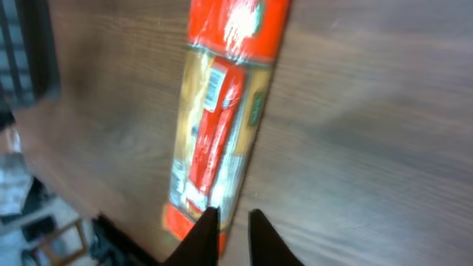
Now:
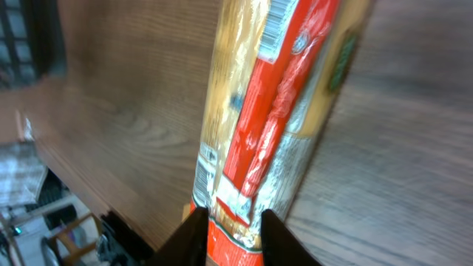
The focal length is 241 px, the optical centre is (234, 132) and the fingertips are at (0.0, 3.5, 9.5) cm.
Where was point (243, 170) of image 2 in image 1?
[200, 176]
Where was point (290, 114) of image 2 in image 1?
[225, 142]
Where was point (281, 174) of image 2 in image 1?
[226, 178]
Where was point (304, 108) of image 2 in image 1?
[235, 137]
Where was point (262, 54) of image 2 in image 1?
[206, 106]
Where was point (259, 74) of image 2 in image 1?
[206, 118]
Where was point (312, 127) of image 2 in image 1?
[243, 148]
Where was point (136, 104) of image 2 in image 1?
[123, 125]
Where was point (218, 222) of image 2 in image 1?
[188, 213]
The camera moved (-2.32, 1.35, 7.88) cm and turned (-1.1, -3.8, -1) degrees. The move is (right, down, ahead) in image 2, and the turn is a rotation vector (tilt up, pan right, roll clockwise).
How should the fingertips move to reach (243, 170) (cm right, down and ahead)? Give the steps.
In image 1: (200, 176)
Lens distortion: small
Corrected for the turn = (200, 176) rotated by (1.1, 3.8, 1) degrees = (216, 170)
Parallax in x = 216 − 243 = -27 px
Pixels from centre = 216 − 234 = -18 px
Depth = (focal length × move right − pixels from centre × move ahead) ÷ parallax = (241 × (-2.32) − (-18) × 7.88) ÷ (-27) = (-559.12 − (-141.84)) ÷ (-27) = -417.28 ÷ (-27) = 15.5 cm
Right of the camera = (x − centre x) × depth ÷ focal length = (243 − 234) × 15.5 ÷ 241 = 0.6 cm
Down from the camera = (y − centre y) × depth ÷ focal length = (170 − 132) × 15.5 ÷ 241 = 2.4 cm
From the fingertips = (right, down, depth) − fingertips = (0.6, 2.4, 15.5) − (0.0, 3.5, 9.5) = (0.6, -1.1, 6.0) cm
Would the fingertips close on that exact spot? no
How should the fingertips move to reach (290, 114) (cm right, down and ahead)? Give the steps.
In image 1: (225, 142)
Lens distortion: small
Corrected for the turn = (225, 142) rotated by (1.1, 3.8, 1) degrees = (241, 137)
Parallax in x = 241 − 290 = -49 px
Pixels from centre = 241 − 234 = 7 px
Depth = (focal length × move right − pixels from centre × move ahead) ÷ parallax = (241 × (-2.32) − 7 × 7.88) ÷ (-49) = (-559.12 − 55.16) ÷ (-49) = -614.28 ÷ (-49) = 12.5 cm
Right of the camera = (x − centre x) × depth ÷ focal length = (290 − 234) × 12.5 ÷ 241 = 2.9 cm
Down from the camera = (y − centre y) × depth ÷ focal length = (114 − 132) × 12.5 ÷ 241 = -0.9 cm
From the fingertips = (right, down, depth) − fingertips = (2.9, -0.9, 12.5) − (0.0, 3.5, 9.5) = (2.9, -4.4, 3.0) cm
Would the fingertips close on that exact spot? no
